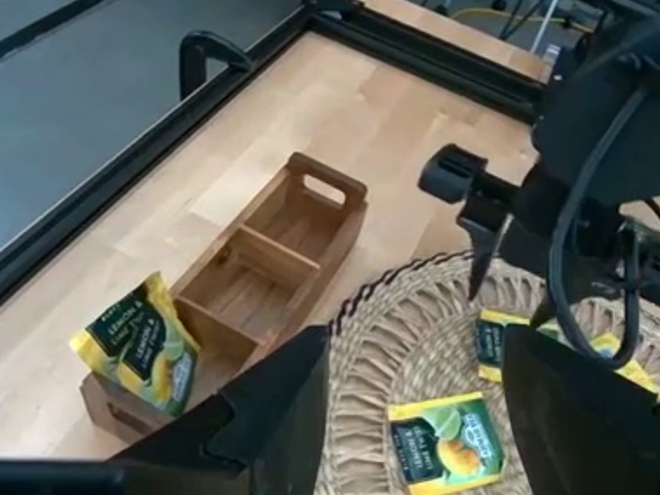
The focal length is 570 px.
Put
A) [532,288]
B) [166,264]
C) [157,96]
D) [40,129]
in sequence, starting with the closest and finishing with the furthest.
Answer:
[166,264] → [532,288] → [40,129] → [157,96]

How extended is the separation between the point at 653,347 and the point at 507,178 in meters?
0.224

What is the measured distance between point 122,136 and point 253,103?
1.272 metres

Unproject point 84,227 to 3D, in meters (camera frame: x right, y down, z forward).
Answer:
(-0.196, -0.016, 0.458)

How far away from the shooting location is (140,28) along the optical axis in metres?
2.124

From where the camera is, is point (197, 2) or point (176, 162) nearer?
point (176, 162)

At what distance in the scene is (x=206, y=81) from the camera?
2.069 feet

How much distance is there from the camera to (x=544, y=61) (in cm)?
77.1

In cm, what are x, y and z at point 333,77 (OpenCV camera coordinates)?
(0.5, -19.8, 66.6)

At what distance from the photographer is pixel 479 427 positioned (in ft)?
1.292

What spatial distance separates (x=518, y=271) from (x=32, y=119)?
5.461 ft

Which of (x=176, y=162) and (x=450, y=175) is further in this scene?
(x=176, y=162)

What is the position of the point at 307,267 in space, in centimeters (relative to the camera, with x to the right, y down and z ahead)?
(-1.6, 1.5, 41.7)

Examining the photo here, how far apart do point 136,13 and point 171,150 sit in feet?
6.325

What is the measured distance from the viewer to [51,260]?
0.435 meters

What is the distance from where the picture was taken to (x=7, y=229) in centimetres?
145.5

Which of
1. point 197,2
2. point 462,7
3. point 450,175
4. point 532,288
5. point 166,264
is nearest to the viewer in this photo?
point 450,175

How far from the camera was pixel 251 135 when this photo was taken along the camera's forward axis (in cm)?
57.1

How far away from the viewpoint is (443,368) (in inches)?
17.01

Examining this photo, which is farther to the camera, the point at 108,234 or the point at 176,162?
the point at 176,162

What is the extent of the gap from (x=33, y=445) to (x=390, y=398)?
0.233 meters

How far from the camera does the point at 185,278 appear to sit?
0.391m

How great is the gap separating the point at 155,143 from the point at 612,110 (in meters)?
0.394
